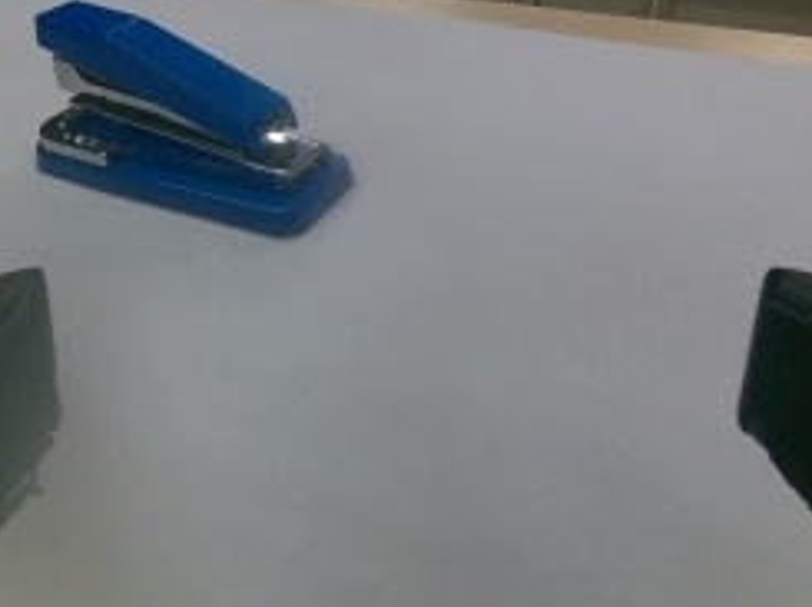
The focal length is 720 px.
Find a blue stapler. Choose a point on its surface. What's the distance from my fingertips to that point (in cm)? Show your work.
Where the fingertips would meet: at (387, 286), depth: about 11.2 cm
Blue stapler: at (174, 134), depth: about 27.4 cm
Forward = object depth - fingertip depth = 27.4 - 11.2 = 16.2 cm
Right of the fingertips: about -6.8 cm
Down from the fingertips: about -4.8 cm
Total distance = sqrt(forward^2 + right^2 + down^2) = sqrt(16.2^2 + (-6.8)^2 + (-4.8)^2) = 18.2 cm
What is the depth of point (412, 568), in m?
0.154
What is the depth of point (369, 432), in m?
0.184
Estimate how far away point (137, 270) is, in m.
0.244
